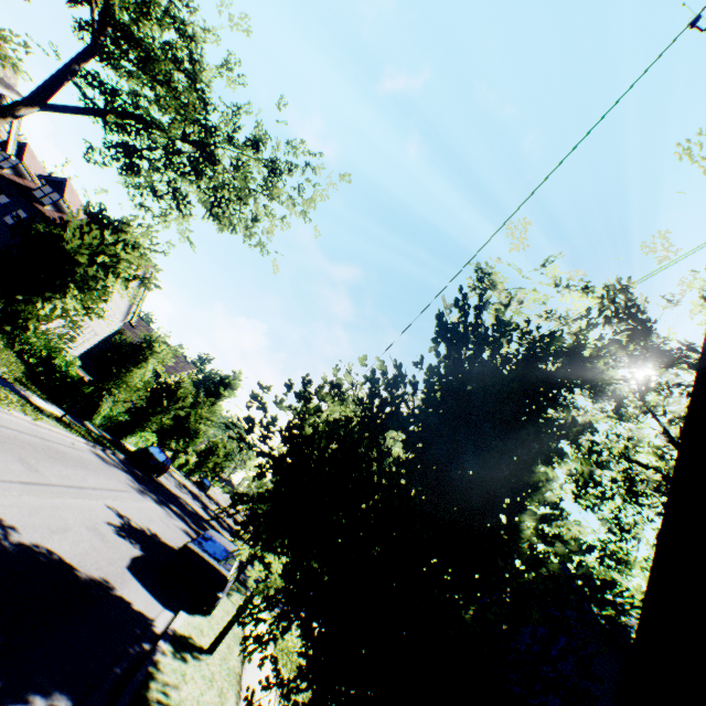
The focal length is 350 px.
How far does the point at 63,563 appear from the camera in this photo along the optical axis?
22.4 ft

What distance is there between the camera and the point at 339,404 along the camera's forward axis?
397 centimetres

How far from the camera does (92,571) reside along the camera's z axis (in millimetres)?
7418

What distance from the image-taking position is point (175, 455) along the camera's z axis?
150 feet

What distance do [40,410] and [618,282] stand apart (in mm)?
20857

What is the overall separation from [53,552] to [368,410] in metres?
7.49

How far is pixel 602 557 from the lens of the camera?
150 inches

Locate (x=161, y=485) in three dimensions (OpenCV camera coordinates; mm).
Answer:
(-13860, 9626, 25562)

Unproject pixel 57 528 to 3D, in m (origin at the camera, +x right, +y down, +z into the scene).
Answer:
(-6.55, 3.90, 7.83)

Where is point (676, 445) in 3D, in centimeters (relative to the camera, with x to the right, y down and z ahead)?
(778, 221, 848)

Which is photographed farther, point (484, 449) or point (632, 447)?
point (632, 447)

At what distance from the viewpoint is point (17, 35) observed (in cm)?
641

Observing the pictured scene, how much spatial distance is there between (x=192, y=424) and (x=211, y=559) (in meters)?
22.4

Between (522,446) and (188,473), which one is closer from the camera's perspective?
(522,446)

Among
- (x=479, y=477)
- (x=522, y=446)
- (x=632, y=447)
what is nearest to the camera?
(x=479, y=477)

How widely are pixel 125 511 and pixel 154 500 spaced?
6.81 m

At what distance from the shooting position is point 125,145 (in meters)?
13.2

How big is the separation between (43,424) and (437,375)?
17.1 m

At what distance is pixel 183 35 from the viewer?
14.5 meters

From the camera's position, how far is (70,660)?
16.1 ft

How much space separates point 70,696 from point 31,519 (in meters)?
4.34

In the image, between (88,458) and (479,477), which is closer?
(479,477)

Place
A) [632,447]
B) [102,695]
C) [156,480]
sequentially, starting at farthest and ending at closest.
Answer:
[156,480] → [632,447] → [102,695]
